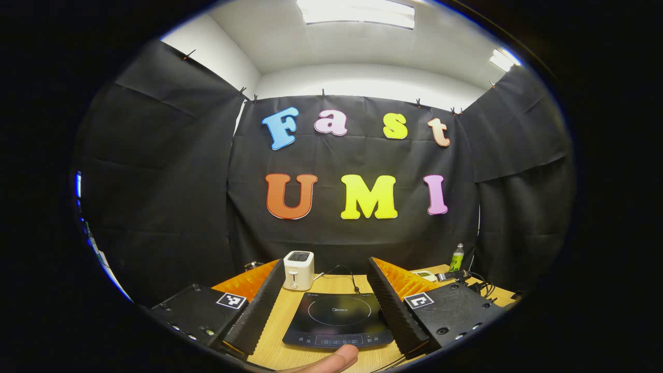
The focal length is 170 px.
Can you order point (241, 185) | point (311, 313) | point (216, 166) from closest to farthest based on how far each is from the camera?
point (311, 313), point (216, 166), point (241, 185)

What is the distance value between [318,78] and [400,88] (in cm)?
113.9

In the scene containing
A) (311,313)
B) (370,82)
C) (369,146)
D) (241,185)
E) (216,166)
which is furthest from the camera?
(370,82)

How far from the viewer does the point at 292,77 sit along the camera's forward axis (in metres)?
1.846

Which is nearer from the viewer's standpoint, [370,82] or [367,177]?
[367,177]

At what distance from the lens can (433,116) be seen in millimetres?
1053

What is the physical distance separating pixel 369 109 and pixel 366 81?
3.780 feet

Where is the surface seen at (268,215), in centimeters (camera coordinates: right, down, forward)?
(-36.8, 17.4, 92.2)

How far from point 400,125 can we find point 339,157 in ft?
1.875

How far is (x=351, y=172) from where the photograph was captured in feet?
3.352

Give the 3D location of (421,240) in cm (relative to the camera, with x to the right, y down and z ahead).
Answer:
(58.4, 37.1, 89.3)

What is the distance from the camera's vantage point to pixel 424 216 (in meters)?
0.924

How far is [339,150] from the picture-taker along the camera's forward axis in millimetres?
1052

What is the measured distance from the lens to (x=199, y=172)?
2.297 ft

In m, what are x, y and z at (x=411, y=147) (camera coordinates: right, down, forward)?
(0.572, -0.335, 1.031)

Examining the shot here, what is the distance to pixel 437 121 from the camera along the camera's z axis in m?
1.036

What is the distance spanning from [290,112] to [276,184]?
2.035 feet

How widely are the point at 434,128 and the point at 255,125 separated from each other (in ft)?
4.446

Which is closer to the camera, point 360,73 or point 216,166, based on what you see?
point 216,166

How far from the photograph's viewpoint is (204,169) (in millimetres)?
741

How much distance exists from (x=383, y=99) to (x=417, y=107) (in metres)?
0.301

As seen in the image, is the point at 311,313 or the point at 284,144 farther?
the point at 284,144

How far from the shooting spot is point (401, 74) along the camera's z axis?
1746 millimetres
